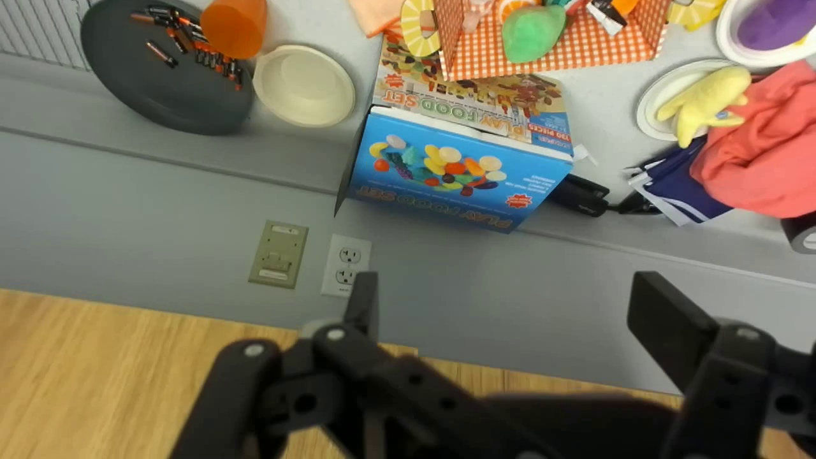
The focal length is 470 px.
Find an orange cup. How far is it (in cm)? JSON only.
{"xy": [233, 18], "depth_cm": 59.3}
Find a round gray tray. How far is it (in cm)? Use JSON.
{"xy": [185, 97], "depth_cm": 78.3}
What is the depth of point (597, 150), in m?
0.818
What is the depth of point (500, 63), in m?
0.600
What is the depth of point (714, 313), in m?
0.872
